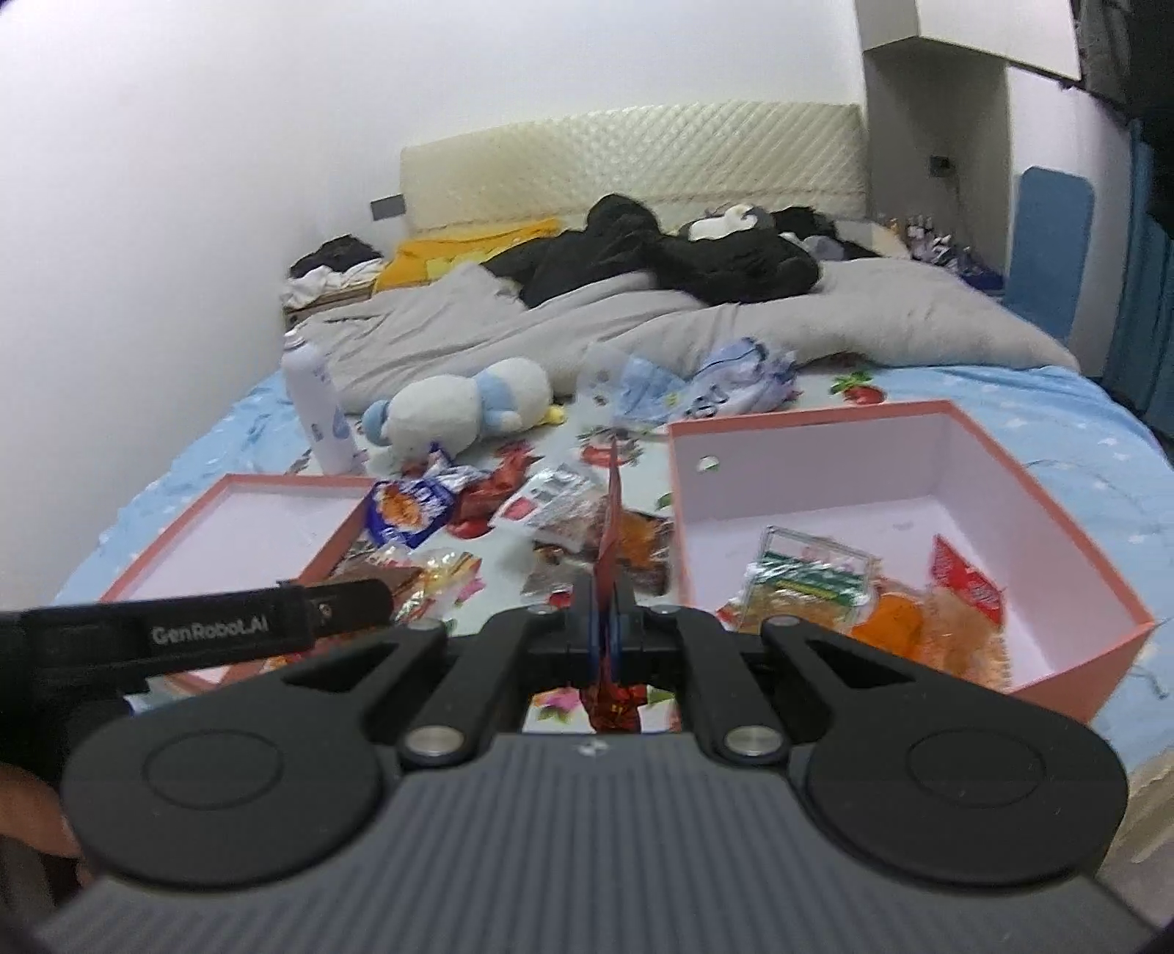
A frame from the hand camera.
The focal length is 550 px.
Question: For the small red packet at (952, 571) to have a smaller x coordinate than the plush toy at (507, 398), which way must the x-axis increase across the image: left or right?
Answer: left

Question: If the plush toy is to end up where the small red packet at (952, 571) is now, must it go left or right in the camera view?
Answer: right

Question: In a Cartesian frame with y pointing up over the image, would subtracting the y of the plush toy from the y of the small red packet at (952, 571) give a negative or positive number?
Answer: negative

